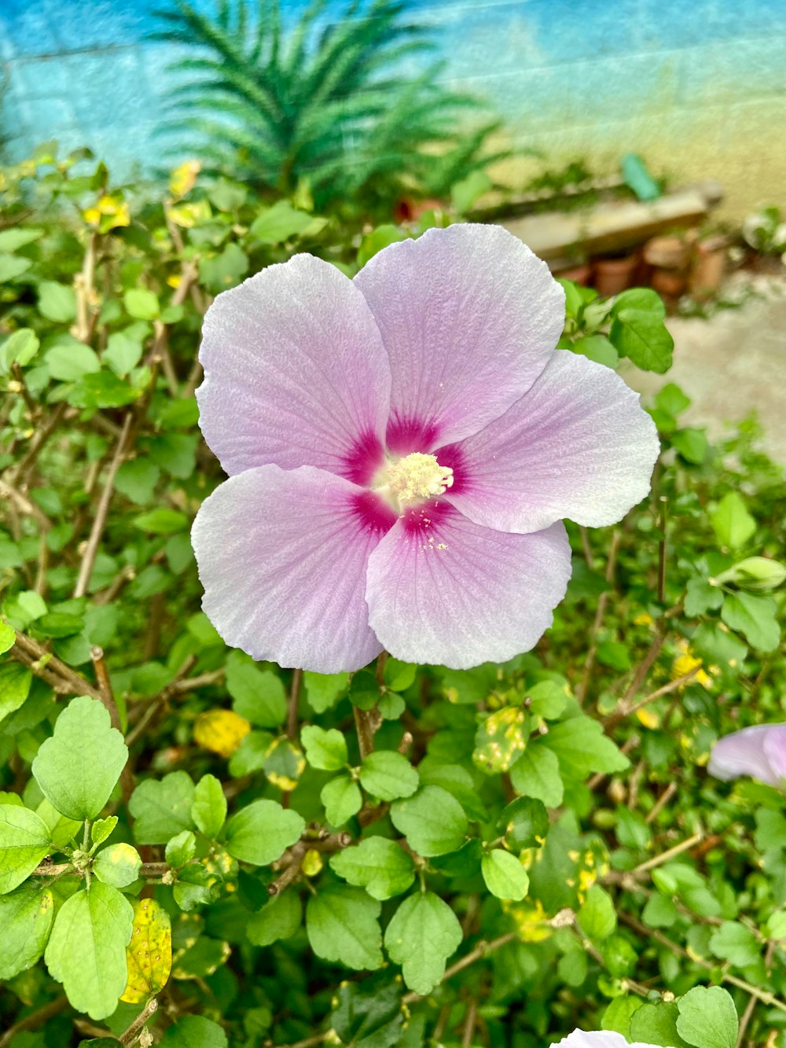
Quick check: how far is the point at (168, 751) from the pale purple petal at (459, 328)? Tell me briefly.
Estimated: 29.2 cm.
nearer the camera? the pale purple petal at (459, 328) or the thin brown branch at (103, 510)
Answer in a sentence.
The pale purple petal is nearer the lens.
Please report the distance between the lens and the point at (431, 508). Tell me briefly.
26.3 cm, roughly.
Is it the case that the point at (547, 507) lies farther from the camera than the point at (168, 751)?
No
